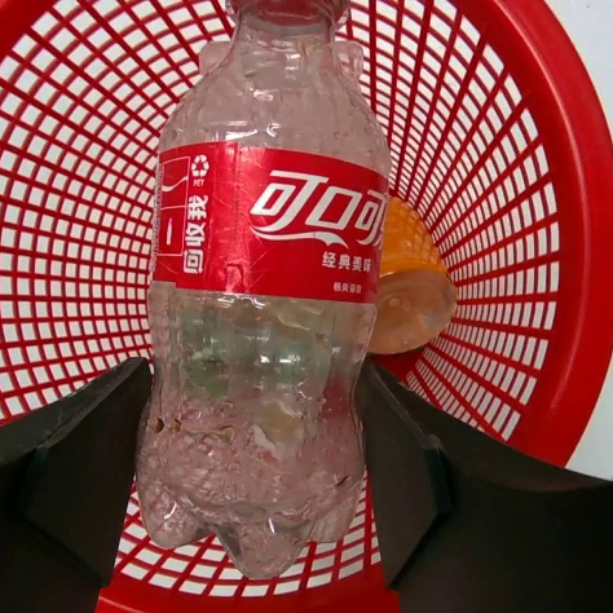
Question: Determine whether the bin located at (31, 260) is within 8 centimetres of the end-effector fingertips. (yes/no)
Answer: no

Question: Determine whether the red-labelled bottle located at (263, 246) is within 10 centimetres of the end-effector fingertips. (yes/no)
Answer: yes

